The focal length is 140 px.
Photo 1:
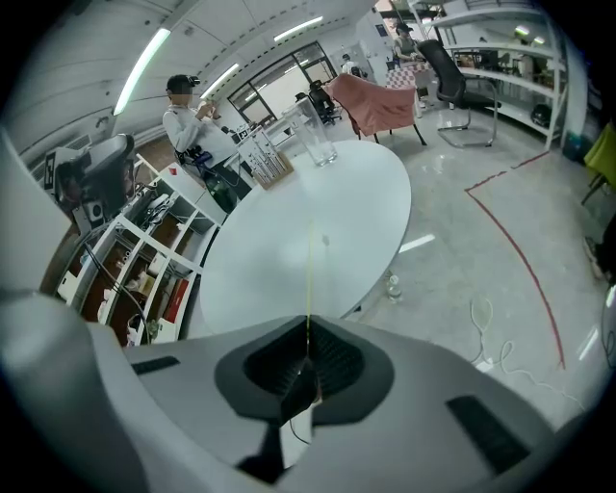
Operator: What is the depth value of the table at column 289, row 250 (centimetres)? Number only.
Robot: 19.5
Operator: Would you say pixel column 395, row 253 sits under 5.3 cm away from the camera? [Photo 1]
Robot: nope
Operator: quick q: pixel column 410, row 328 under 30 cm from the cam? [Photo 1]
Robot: nope
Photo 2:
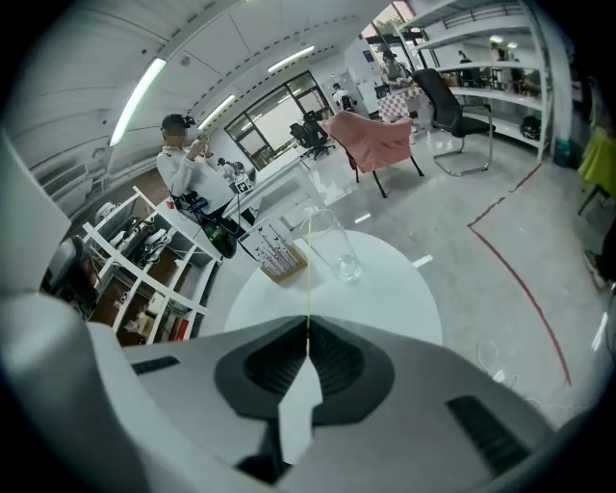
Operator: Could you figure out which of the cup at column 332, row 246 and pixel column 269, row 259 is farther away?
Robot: pixel column 269, row 259
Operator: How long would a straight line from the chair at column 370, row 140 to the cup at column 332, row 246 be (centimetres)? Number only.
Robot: 121.6
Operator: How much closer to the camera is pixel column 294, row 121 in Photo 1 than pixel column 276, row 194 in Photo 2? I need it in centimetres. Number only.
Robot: 94.2
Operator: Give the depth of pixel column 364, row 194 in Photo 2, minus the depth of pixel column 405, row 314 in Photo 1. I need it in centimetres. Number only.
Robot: 93.0
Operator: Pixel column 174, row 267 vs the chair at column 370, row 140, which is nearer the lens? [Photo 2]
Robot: chair at column 370, row 140
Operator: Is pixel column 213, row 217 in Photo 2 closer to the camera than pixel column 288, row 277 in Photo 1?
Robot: nope
